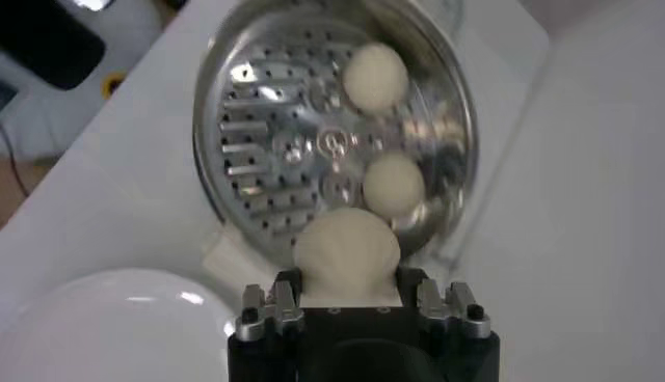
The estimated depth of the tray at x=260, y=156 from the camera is 0.362 m.
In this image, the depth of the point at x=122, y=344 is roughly 0.428 m.
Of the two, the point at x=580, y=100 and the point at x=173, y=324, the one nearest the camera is the point at x=173, y=324.
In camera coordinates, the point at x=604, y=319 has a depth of 0.347 m.
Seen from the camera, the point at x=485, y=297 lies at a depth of 0.627 m.
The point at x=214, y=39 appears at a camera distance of 0.281 m.
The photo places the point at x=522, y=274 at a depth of 0.648 m.
